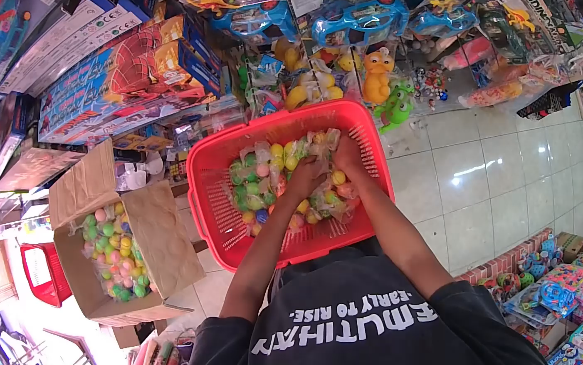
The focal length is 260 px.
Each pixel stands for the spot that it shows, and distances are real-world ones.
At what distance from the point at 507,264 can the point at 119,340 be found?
8.375 ft

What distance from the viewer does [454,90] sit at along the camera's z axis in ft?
4.02

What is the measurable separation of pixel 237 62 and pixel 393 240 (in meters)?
0.64

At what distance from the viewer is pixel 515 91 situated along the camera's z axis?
70.1 centimetres

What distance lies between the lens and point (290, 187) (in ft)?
1.89

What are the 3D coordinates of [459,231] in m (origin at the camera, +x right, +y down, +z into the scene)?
(1.030, 0.299, 1.312)

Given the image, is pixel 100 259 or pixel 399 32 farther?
pixel 100 259

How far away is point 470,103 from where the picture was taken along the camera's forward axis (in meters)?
0.93

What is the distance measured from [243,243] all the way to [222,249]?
0.09 meters

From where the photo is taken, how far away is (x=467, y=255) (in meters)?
1.31

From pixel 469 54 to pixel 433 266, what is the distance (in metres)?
1.02

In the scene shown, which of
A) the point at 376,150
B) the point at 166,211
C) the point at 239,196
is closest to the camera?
the point at 376,150

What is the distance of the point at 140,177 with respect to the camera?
1.29 m

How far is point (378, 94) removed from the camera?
0.72 metres

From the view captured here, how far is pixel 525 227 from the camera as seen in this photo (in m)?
1.26

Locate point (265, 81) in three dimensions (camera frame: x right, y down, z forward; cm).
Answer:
(-7.7, -27.5, 66.4)

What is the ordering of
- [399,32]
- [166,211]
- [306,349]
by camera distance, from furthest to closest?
[166,211], [399,32], [306,349]

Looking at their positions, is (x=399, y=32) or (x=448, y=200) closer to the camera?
(x=399, y=32)

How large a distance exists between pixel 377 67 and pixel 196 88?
59.8 cm

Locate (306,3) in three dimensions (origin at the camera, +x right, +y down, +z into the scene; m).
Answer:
(0.012, -0.254, 0.300)

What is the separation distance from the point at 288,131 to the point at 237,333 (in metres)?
0.52

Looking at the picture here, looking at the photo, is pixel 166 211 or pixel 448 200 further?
pixel 448 200

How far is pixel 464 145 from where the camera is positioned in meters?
1.32
